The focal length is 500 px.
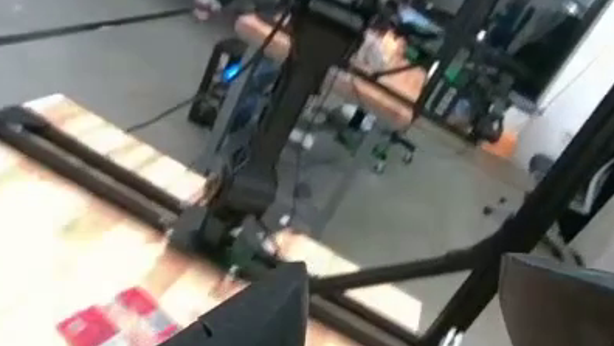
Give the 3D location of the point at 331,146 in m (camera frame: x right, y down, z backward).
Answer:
(0.158, -0.163, -3.161)

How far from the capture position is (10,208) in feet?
2.450

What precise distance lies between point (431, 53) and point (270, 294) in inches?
97.48

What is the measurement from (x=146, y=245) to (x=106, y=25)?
317.6 centimetres

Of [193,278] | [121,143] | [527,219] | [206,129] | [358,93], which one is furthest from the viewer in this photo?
[206,129]

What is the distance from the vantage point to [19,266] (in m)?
0.663

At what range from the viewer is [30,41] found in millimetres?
2888

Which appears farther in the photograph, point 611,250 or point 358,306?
point 611,250

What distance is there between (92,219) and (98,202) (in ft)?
0.154

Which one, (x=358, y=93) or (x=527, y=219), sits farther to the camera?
(x=358, y=93)

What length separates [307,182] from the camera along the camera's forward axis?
8.947 feet

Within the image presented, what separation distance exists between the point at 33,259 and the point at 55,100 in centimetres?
39.9

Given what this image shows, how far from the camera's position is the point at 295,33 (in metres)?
0.604

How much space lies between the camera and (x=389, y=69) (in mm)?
2210

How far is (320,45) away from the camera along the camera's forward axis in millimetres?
608

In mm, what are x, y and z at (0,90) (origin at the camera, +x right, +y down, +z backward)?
(-1350, -362, -2365)

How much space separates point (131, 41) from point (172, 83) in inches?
22.05

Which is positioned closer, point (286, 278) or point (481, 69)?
point (286, 278)

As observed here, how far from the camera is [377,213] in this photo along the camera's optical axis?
2733mm

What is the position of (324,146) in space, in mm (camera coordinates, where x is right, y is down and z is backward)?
(119, -163, -3150)

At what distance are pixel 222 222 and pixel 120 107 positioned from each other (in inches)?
84.57

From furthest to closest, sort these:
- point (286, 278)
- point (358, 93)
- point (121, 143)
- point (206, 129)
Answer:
point (206, 129) → point (358, 93) → point (121, 143) → point (286, 278)

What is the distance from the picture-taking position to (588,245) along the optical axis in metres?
3.140
